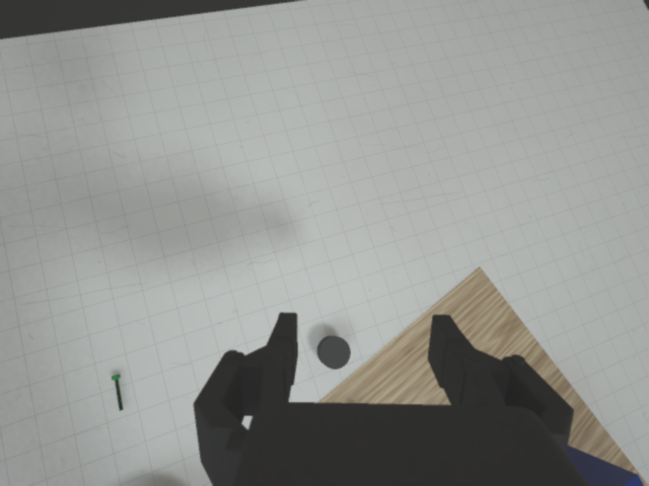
[INFO] TCP vertical move in camera frame for the cap: down
[INFO] the bolt lateral side vs the fingertips: left
[INFO] pixel x=555, y=335 side-to-side offset from the jaws (centimeters; count right as positive): 19.0
[INFO] forward reach from the jaw tips to the cap (centimeters): 8.4
[INFO] forward gap from the jaw tips along the approach axis to the bolt (centimeters): 5.7
